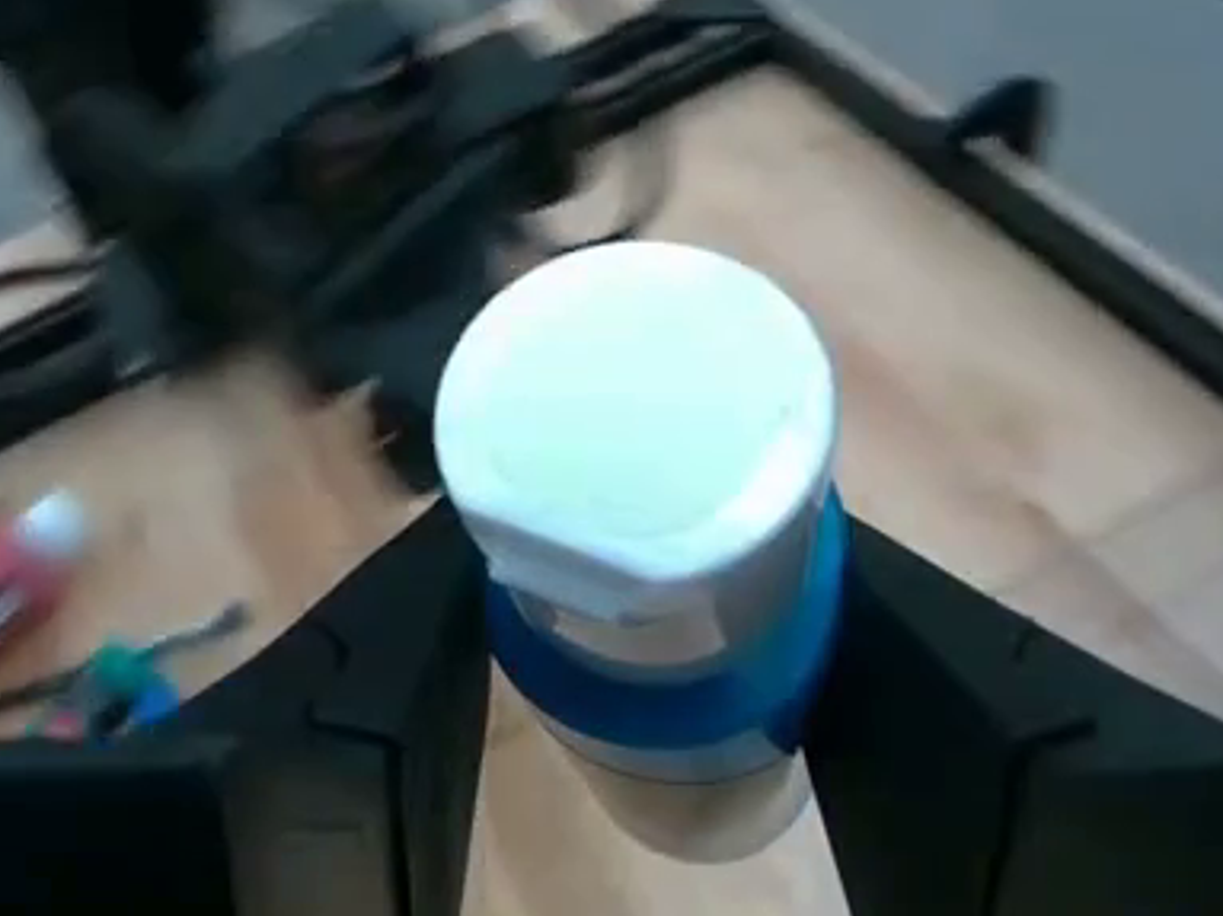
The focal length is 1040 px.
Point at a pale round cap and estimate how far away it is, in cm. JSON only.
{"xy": [640, 375], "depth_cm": 7.1}
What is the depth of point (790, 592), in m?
0.078
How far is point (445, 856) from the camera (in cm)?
8.0
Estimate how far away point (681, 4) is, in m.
0.666
